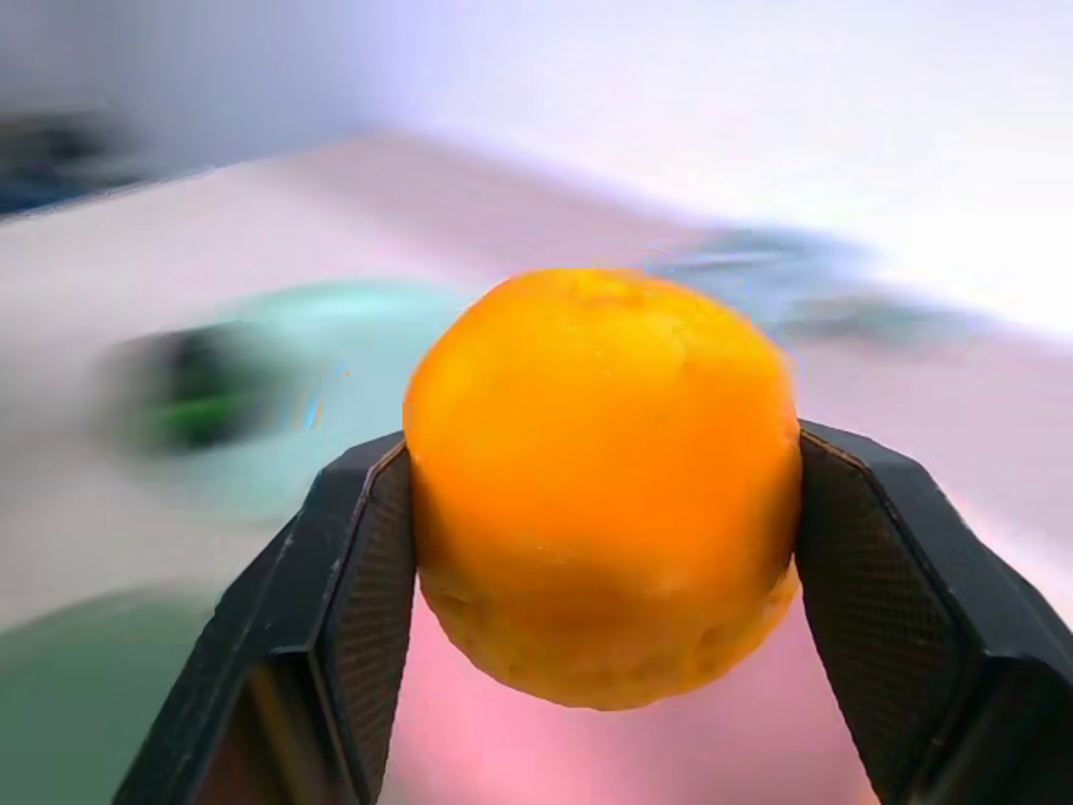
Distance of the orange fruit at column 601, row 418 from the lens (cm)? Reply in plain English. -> Along the camera's viewing axis, the orange fruit at column 601, row 418 is 7.9 centimetres out.
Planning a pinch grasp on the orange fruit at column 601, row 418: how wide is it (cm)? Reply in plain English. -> The orange fruit at column 601, row 418 is approximately 5.0 centimetres in width.
